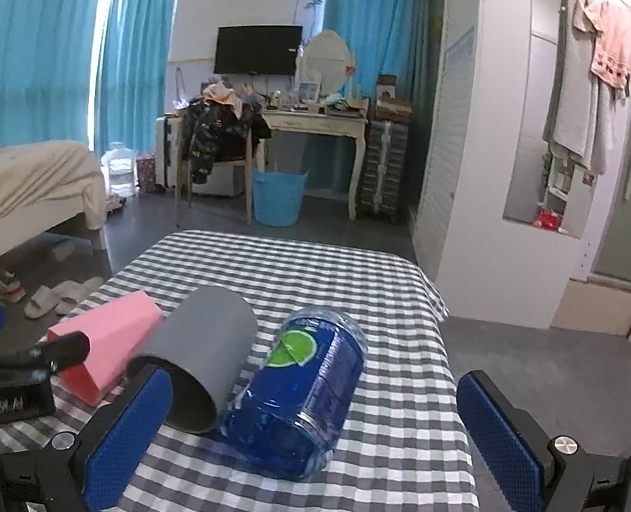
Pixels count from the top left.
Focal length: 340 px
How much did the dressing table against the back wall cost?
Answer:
The photo doesn't show what the dressing table cost, so I can't tell.
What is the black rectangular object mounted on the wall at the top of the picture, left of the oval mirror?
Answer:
a flat-screen TV
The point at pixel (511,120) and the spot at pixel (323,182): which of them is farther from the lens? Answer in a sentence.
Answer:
Between the point at pixel (511,120) and the spot at pixel (323,182), the greater distance from the camera belongs to the spot at pixel (323,182).
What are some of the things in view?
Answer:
table, bed, curtains, chair, suitcase, mirror, slippers, hanging clothes
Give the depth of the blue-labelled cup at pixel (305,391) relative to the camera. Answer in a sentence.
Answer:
Judging by eye, the blue-labelled cup at pixel (305,391) is 18 cm from the camera.
